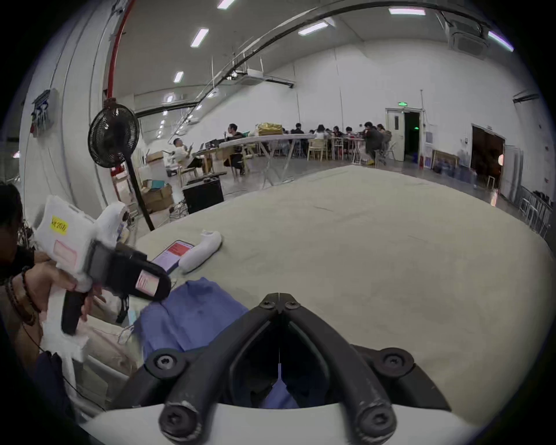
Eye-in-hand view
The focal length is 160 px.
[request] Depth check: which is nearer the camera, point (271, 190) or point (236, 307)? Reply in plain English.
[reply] Looking at point (271, 190) and point (236, 307), what sits nearer the lens is point (236, 307).
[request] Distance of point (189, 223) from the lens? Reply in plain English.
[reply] The z-distance from the camera to point (189, 223) is 19.6in.
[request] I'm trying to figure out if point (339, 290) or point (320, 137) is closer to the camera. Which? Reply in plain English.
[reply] In the depth comparison of point (339, 290) and point (320, 137), the closer one is point (339, 290).
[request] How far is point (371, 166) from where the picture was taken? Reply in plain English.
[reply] The depth of point (371, 166) is 150.1in.
